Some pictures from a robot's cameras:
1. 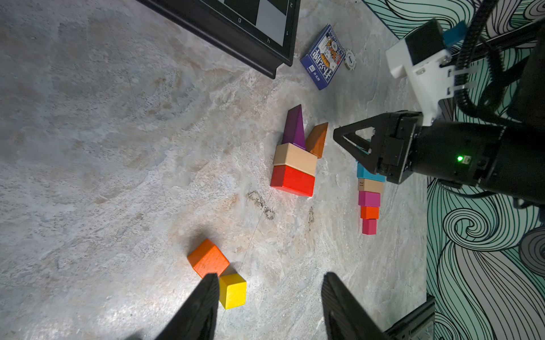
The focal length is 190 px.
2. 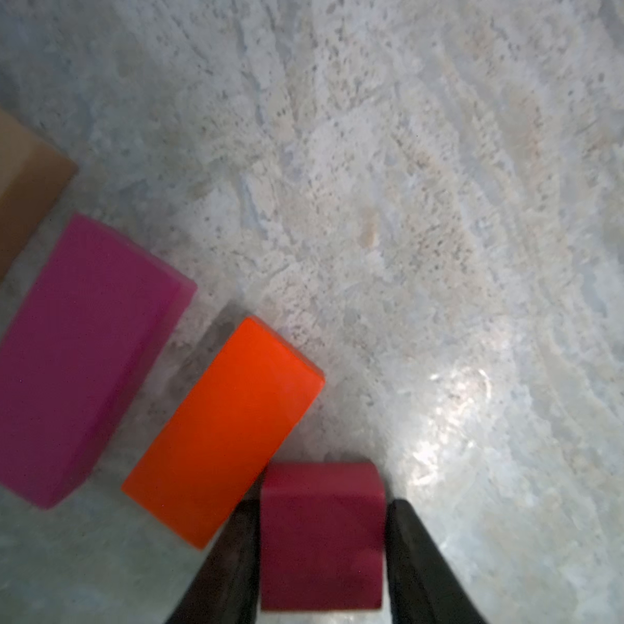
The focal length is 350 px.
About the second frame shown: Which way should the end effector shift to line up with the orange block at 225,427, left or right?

left

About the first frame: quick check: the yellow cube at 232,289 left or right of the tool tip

left

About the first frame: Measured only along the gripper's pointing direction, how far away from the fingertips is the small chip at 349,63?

14.8 inches

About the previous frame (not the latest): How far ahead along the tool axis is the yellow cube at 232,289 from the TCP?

3.0 inches

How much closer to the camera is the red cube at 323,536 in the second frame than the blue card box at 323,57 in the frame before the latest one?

9.3 inches

